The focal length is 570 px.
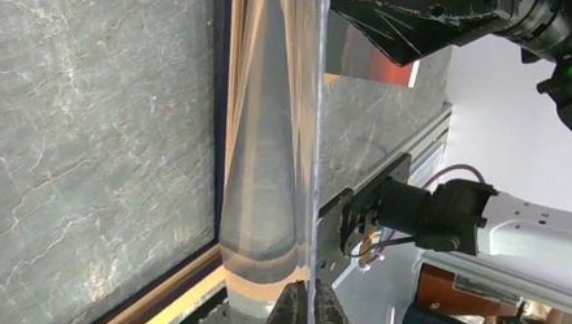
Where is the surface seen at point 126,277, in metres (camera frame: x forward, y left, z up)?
(0.366, 0.103, -0.076)

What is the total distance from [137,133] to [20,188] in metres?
0.08

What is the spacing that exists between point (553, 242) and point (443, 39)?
1.063 feet

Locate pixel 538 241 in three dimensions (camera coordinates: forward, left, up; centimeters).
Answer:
(60.4, -28.1, -8.8)

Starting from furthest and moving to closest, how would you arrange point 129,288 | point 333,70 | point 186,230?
point 333,70 > point 186,230 > point 129,288

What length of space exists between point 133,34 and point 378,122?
41.7 cm

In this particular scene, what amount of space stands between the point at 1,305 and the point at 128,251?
86mm

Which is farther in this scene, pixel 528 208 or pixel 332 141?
pixel 528 208

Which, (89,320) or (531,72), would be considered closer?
(89,320)

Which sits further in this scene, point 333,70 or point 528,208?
point 528,208

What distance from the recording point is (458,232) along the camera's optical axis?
2.136 feet

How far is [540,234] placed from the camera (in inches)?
23.71

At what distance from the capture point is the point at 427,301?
1.11 metres

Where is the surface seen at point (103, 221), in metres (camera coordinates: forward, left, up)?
(0.337, 0.108, -0.036)

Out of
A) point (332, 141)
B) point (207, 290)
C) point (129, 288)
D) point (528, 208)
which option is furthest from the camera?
point (528, 208)

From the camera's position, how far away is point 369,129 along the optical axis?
2.191 ft

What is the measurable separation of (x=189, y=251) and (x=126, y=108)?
0.13m

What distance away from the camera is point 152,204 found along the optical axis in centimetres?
37.1

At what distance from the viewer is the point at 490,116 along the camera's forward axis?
0.94m

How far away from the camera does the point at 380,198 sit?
0.73 meters

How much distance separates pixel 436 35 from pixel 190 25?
16.6 cm

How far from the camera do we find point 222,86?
404 millimetres

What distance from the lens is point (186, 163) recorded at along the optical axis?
390 mm
